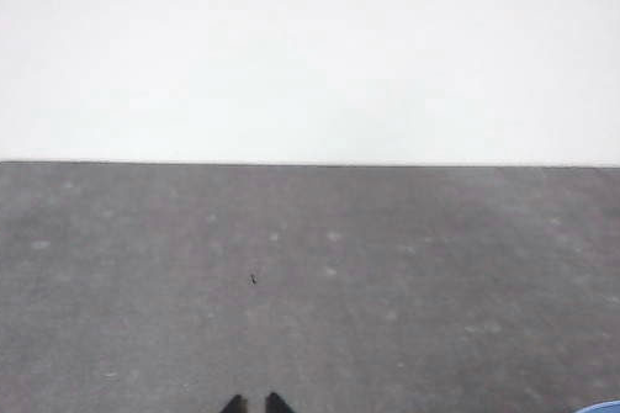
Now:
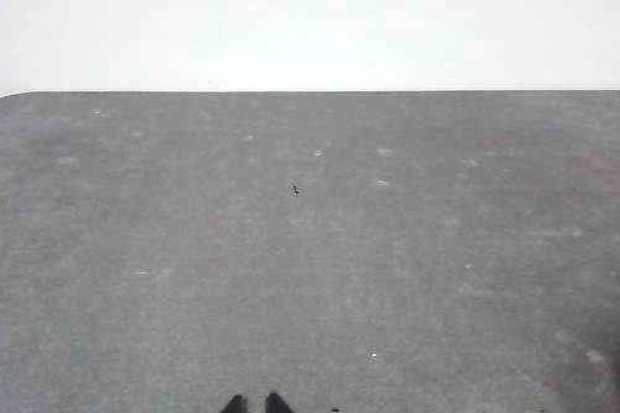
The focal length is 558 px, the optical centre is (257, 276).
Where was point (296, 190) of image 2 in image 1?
[254, 280]
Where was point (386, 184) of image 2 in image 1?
[334, 273]
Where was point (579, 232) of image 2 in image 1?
[498, 328]
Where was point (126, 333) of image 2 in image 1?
out of view
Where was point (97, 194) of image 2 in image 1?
[71, 284]
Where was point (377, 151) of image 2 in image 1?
[328, 235]
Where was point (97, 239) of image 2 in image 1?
[72, 337]
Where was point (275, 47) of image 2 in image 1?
[237, 126]
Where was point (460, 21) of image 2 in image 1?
[404, 107]
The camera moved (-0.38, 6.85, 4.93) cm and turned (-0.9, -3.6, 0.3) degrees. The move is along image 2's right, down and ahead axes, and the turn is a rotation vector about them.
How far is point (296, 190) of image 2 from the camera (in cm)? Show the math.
In image 1: (254, 280)
Lens distortion: small
With the camera's turn undone = (254, 280) rotated by (0.9, 3.6, -0.3) degrees = (289, 271)
Disparity in y = 271 − 190 = 81 px
Pixels from centre = 271 − 276 = -5 px
Depth = (focal length × move down − pixels from centre × move ahead) ÷ disparity = (558 × 6.85 − (-5) × 4.93) ÷ 81 = (3822.3 − (-24.65)) ÷ 81 = 3846.95 ÷ 81 = 47.5 cm
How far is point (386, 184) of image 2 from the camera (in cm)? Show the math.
In image 1: (334, 273)
Lens distortion: small
With the camera's turn undone = (334, 273) rotated by (0.9, 3.6, -0.3) degrees = (370, 264)
Disparity in y = 264 − 184 = 80 px
Pixels from centre = 264 − 276 = -12 px
Depth = (focal length × move down − pixels from centre × move ahead) ÷ disparity = (558 × 6.85 − (-12) × 4.93) ÷ 80 = (3822.3 − (-59.16)) ÷ 80 = 3881.46 ÷ 80 = 48.5 cm
